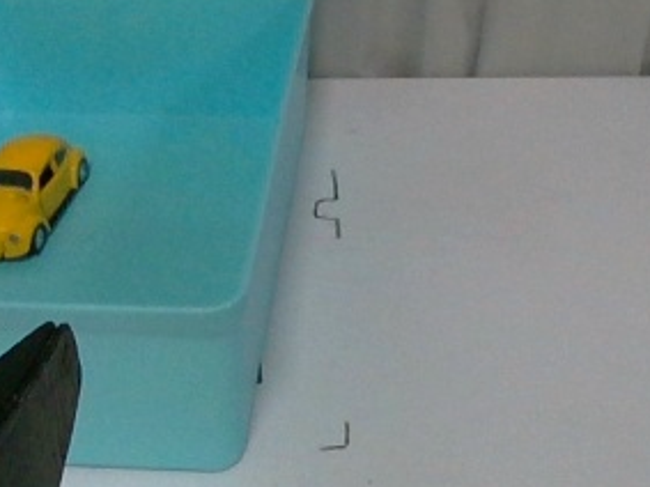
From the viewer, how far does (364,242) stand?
540 millimetres

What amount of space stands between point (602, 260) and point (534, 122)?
151 millimetres

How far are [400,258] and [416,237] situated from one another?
0.023 metres

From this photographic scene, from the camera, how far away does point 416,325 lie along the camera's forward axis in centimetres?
48.7

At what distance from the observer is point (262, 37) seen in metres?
0.568

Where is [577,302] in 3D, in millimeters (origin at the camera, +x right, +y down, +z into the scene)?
(137, 31, 501)

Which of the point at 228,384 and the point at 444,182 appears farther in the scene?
the point at 444,182

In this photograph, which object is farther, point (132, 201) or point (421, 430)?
point (132, 201)

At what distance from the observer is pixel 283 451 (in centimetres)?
42.3

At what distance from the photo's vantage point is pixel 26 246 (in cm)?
51.1

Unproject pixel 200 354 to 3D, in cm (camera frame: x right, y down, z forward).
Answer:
(-4.5, 4.0, 34.0)

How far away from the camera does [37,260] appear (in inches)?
20.56

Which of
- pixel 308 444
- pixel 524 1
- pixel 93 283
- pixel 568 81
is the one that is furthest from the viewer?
pixel 568 81

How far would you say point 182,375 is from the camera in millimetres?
349

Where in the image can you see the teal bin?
(171,366)

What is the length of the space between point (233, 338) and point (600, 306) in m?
0.243

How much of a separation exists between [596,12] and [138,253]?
334 millimetres

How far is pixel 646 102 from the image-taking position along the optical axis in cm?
66.7
